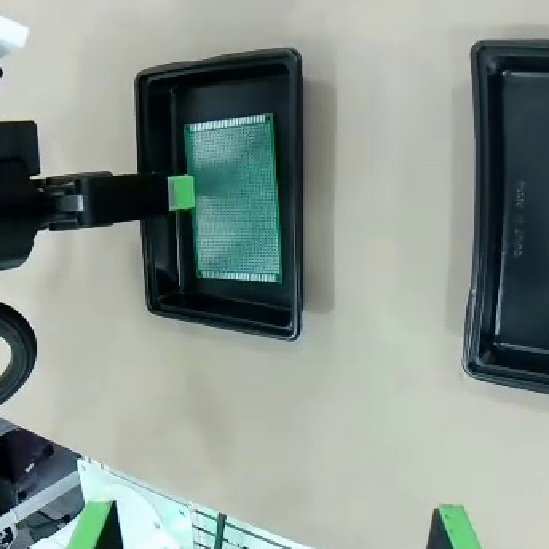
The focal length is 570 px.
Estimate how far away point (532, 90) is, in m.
0.271
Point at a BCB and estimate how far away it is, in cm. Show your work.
Position in the image: (235, 200)
Edge pixels: (227, 118), (241, 280)
Size in pixels = sqrt((241 - 227)**2 + (280 - 118)**2) = 163 px
True size ~ 12.1 cm
Distance = focal length * true size / size in pixels = 570 * 12.1 / 163 = 42.3 cm
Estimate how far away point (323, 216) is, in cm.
37.3
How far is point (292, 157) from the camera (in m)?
0.340
